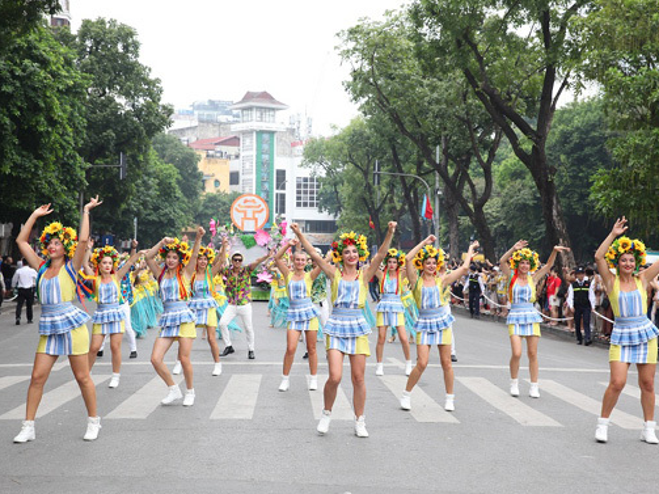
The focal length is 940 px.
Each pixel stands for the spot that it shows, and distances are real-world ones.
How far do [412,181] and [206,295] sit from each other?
43643 millimetres

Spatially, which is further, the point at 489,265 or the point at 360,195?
the point at 360,195

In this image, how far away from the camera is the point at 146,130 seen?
48.4 m

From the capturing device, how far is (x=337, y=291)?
30.1 feet

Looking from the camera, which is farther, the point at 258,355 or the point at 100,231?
the point at 100,231

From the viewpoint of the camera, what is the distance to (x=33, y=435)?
8418 mm

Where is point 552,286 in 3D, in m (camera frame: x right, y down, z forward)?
(6.17, 1.09, 26.00)

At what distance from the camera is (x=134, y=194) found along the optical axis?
51.0 metres

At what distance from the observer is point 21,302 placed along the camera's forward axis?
24364mm

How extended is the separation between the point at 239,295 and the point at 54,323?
7202 millimetres

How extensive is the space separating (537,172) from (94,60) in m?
27.9

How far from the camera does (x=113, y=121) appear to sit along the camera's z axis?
1856 inches

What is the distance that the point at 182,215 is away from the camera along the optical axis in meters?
77.4

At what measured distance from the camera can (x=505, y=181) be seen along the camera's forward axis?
63.4m

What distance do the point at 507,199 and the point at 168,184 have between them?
82.2 feet

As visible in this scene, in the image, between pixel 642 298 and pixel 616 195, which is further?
pixel 616 195

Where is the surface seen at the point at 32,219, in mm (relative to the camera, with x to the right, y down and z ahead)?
(-2603, -241, 8313)

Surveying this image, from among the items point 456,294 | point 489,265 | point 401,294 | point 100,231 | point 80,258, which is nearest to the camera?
point 80,258

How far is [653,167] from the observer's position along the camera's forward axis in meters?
26.7

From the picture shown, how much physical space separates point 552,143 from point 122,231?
2619 centimetres

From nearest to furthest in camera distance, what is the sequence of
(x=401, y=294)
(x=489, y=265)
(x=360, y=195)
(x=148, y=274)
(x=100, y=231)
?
1. (x=401, y=294)
2. (x=148, y=274)
3. (x=489, y=265)
4. (x=100, y=231)
5. (x=360, y=195)

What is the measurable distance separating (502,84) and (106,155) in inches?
954

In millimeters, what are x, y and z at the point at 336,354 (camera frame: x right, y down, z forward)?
(62, 1006, 8834)
